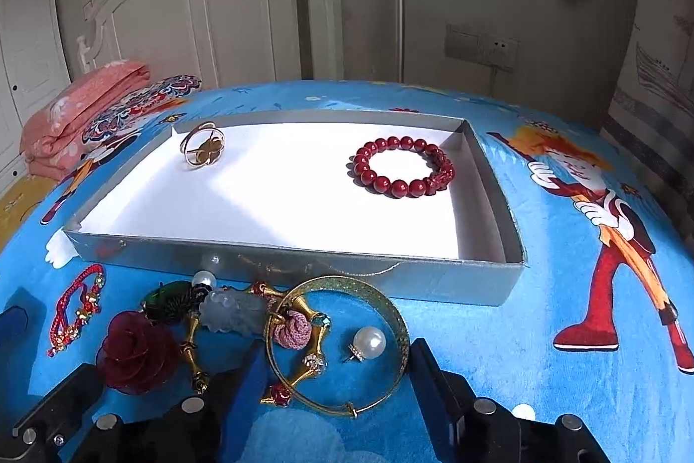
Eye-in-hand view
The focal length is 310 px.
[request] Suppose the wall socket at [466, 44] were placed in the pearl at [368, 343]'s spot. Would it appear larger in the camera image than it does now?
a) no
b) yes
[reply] b
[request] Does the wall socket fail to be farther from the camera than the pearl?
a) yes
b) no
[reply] b
